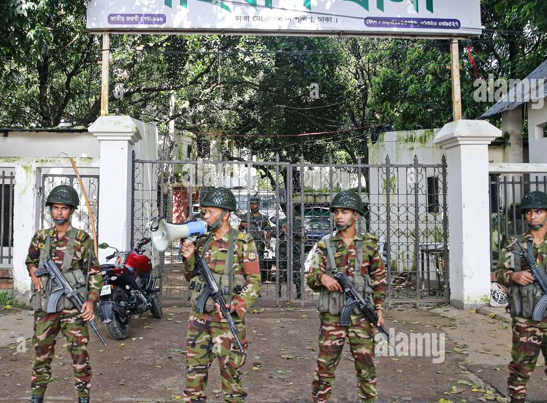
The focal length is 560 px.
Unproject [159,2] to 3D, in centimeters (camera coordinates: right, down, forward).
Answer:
(-168, -292, 805)

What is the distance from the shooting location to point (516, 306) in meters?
4.19

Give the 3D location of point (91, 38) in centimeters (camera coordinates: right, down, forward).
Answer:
(-556, -496, 1654)

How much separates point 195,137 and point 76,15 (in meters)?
12.5

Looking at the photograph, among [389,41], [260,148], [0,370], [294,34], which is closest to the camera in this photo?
[0,370]

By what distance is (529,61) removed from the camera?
14506mm

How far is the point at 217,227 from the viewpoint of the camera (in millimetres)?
4051

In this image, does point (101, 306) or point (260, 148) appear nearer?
point (101, 306)

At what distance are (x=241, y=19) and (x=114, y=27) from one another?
6.12 ft

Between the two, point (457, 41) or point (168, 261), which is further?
point (168, 261)

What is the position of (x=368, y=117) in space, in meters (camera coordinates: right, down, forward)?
(3.71, -3.32, 22.57)

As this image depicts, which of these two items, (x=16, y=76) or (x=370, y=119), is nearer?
(x=16, y=76)

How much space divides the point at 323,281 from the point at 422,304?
17.7ft

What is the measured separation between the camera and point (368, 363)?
13.1ft

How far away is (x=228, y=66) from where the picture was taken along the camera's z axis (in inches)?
766

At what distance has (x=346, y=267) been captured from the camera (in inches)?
162

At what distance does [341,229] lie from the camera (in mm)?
4207

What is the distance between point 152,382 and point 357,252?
7.86ft

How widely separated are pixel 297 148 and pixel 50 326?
20.0 metres

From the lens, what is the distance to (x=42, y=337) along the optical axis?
3.92 metres

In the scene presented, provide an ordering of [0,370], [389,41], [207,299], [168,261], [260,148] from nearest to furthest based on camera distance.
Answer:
[207,299] → [0,370] → [168,261] → [389,41] → [260,148]

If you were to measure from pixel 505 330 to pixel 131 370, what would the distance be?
15.8ft

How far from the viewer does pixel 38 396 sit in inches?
153
